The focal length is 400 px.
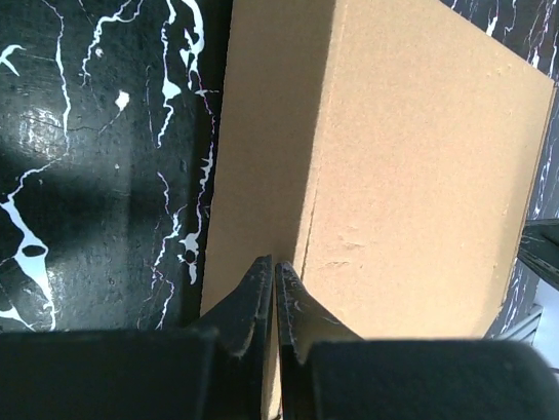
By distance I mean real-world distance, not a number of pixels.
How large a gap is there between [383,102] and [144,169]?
0.340ft

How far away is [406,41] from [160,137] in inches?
4.37

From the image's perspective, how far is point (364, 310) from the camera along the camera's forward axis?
0.19 metres

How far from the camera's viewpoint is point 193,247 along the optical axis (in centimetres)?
19.3

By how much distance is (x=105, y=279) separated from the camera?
6.60 inches

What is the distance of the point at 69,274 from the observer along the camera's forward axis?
158 mm

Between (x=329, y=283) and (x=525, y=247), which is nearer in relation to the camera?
(x=329, y=283)

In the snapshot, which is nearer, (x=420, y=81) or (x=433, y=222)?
(x=420, y=81)

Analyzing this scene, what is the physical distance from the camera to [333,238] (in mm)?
164

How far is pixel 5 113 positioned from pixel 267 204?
0.310 feet

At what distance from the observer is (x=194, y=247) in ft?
0.64

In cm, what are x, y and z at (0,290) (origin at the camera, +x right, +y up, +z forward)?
(-10.1, -2.9, 14.3)

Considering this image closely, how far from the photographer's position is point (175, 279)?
0.19 m

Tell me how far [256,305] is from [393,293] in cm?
12.9

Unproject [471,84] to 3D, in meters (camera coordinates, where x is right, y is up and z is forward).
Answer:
(0.102, 0.067, 0.212)

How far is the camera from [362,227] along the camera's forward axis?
176 millimetres

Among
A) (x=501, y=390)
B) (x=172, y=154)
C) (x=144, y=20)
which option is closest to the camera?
(x=501, y=390)

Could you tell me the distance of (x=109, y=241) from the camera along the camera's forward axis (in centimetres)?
16.5

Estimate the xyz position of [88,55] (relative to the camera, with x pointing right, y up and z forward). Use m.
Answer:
(-0.069, 0.056, 0.145)

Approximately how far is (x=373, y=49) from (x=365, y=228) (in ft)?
0.24

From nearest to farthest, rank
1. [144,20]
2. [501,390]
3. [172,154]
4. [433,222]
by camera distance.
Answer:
[501,390]
[144,20]
[172,154]
[433,222]

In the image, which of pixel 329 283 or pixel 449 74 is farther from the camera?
pixel 449 74
